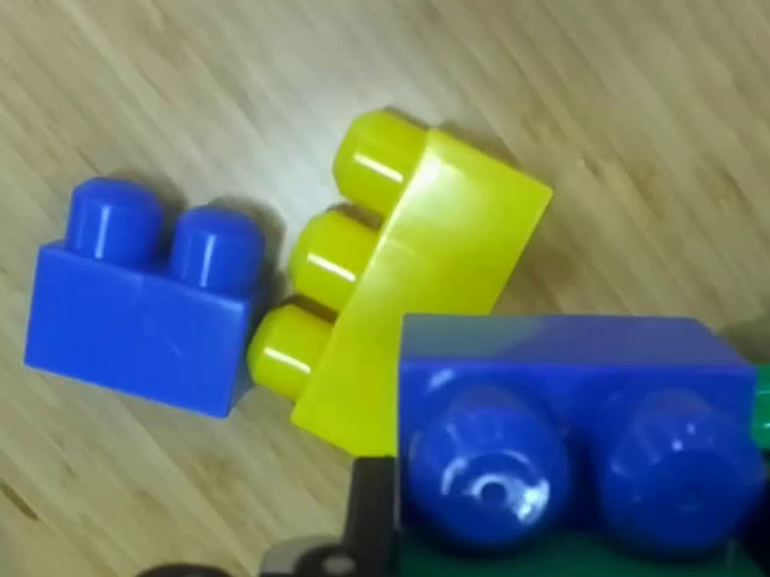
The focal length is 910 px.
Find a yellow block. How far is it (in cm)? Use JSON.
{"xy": [424, 266], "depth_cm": 24.9}
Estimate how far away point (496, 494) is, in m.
0.136
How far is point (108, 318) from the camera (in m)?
0.263
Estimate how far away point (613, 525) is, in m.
0.143
